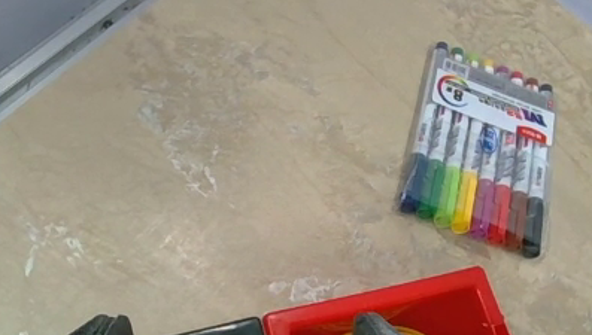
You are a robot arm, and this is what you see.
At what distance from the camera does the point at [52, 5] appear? 43.3 cm.
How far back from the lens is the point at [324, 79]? 44.9 cm.
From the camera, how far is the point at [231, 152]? 40.7 cm.
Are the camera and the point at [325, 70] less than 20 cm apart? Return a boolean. False
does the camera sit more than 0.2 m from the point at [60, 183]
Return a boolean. True
